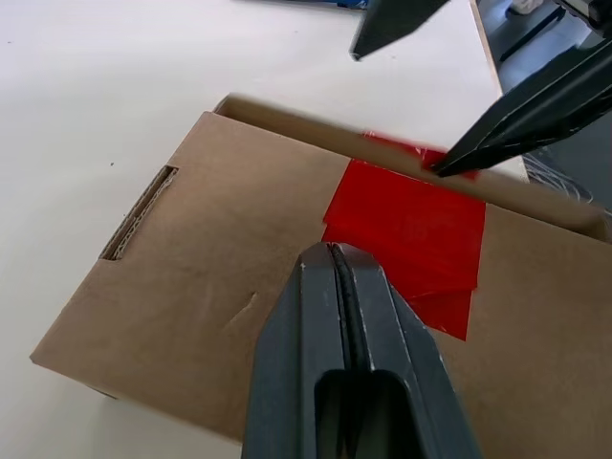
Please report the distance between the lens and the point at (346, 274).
approximately 7 cm
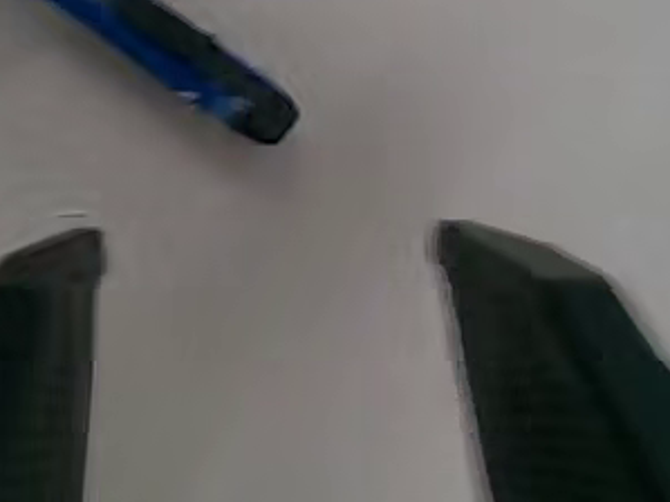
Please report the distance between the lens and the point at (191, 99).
approximately 17 cm
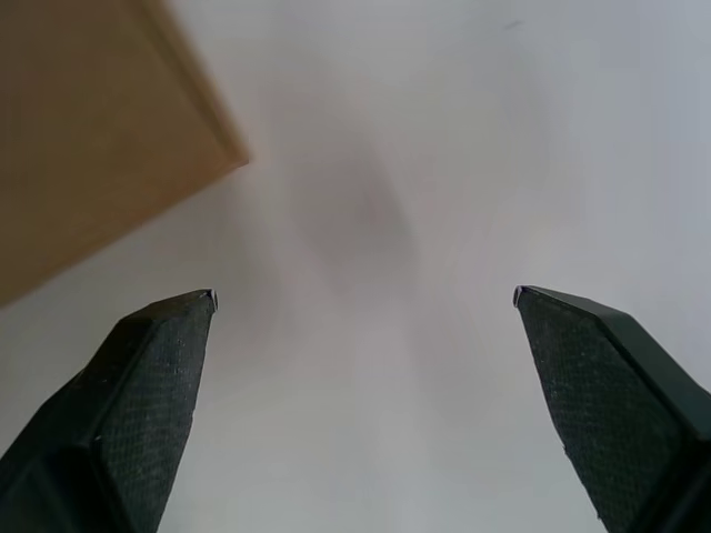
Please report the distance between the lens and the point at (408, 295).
approximately 14 cm
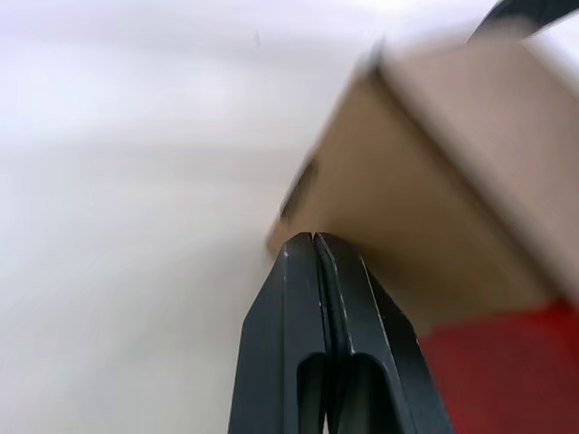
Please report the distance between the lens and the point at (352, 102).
approximately 7 cm
